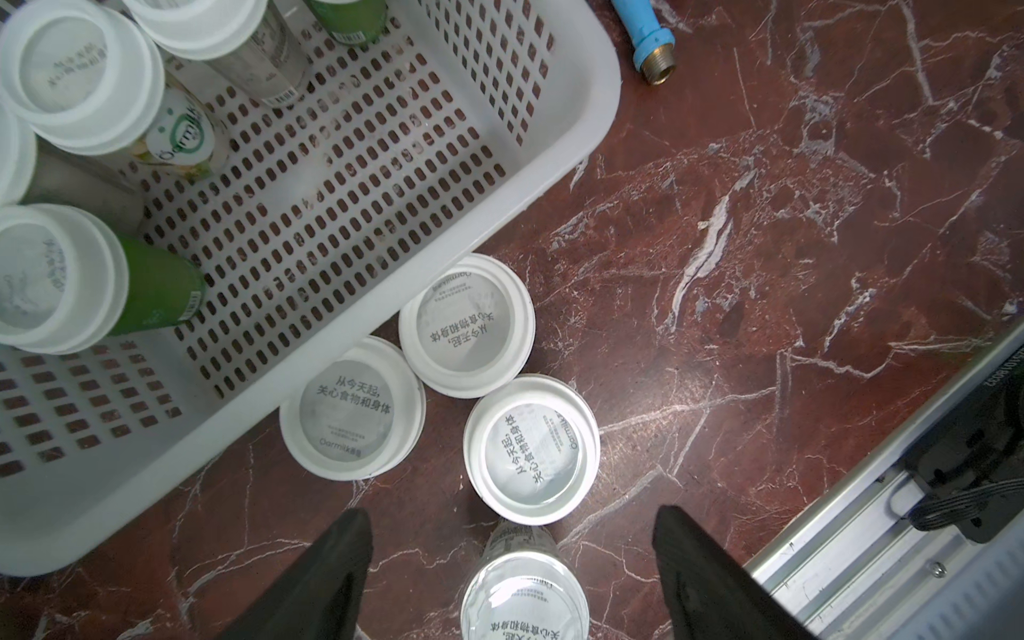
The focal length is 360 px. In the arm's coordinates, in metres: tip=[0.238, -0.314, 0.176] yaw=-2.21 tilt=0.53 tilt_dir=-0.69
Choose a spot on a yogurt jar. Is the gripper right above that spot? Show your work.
Yogurt jar: at (531, 441)
Spot straight below the gripper: (505, 431)
Gap right in the picture ≈ 0.014 m
Gap up in the picture ≈ -0.006 m
Picture right, in the arm's axes = (cos(yaw), sin(yaw)) = (cos(-2.21), sin(-2.21)) = (-0.597, -0.803)
Picture up, in the arm's axes = (-sin(yaw), cos(yaw)) = (0.803, -0.597)
Move = gap right × picture right + gap up × picture up = 0.014 × (-0.597, -0.803) + (-0.006) × (0.803, -0.597) = (-0.013, -0.008) m
Goal = tip + move = (0.238, -0.314) + (-0.013, -0.008) = (0.225, -0.322) m
Length of the move = √((-0.013)² + (-0.008)²) = 0.015 m
Lined up (within 0.02 m)? 0.015 < 0.02, so yes
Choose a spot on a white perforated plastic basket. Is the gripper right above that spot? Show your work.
White perforated plastic basket: at (439, 125)
Spot straight below the gripper: (505, 431)
Gap right in the picture ≈ -0.048 m
Gap up in the picture ≈ 0.191 m
Picture right, in the arm's axes = (cos(yaw), sin(yaw)) = (cos(-2.21), sin(-2.21)) = (-0.597, -0.803)
Picture up, in the arm's axes = (-sin(yaw), cos(yaw)) = (0.803, -0.597)
Move = gap right × picture right + gap up × picture up = -0.048 × (-0.597, -0.803) + 0.191 × (0.803, -0.597) = (0.182, -0.075) m
Goal = tip + move = (0.238, -0.314) + (0.182, -0.075) = (0.420, -0.389) m
Length of the move = √(0.182² + (-0.075)²) = 0.197 m
Lined up (within 0.02 m)? 0.197 ≥ 0.02, so no
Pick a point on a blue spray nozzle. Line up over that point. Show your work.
Blue spray nozzle: at (652, 38)
Spot straight below the gripper: (505, 431)
Gap right in the picture ≈ 0.100 m
Gap up in the picture ≈ 0.238 m
Picture right, in the arm's axes = (cos(yaw), sin(yaw)) = (cos(-2.21), sin(-2.21)) = (-0.597, -0.803)
Picture up, in the arm's axes = (-sin(yaw), cos(yaw)) = (0.803, -0.597)
Move = gap right × picture right + gap up × picture up = 0.100 × (-0.597, -0.803) + 0.238 × (0.803, -0.597) = (0.131, -0.222) m
Goal = tip + move = (0.238, -0.314) + (0.131, -0.222) = (0.369, -0.536) m
Length of the move = √(0.131² + (-0.222)²) = 0.258 m
Lined up already (within 0.02 m)? 0.258 ≥ 0.02, so no
